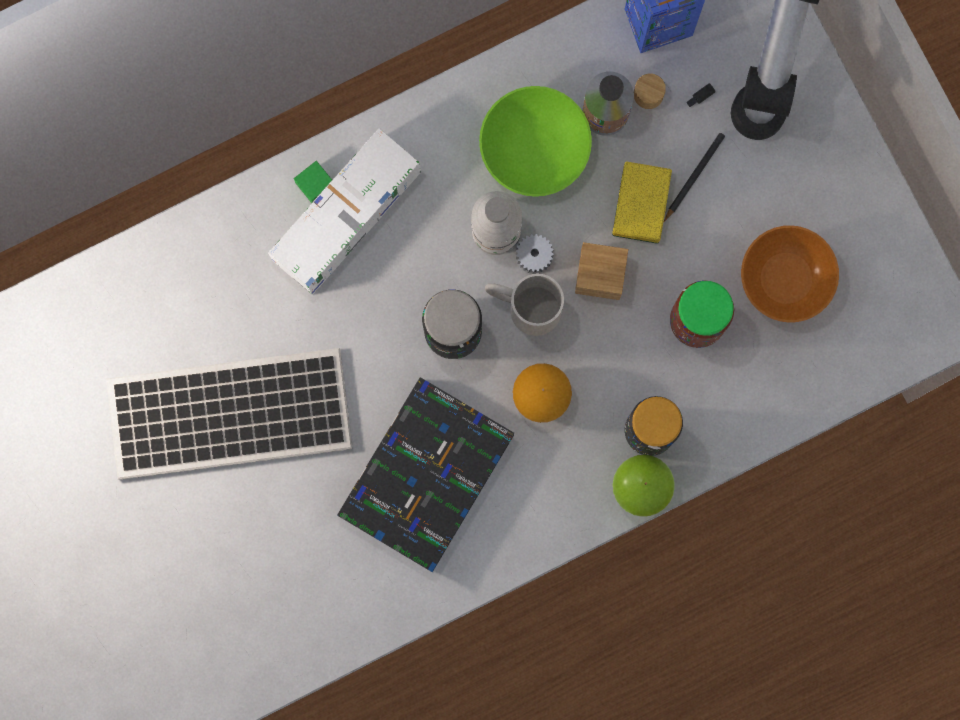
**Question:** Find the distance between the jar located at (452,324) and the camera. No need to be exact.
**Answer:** Depth: 3.0 metres.

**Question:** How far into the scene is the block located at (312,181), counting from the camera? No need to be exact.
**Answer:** About 3.1 metres.

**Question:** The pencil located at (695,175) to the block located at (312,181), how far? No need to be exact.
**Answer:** ~0.5 metres

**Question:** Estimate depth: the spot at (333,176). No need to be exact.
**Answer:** Depth: 3.2 metres.

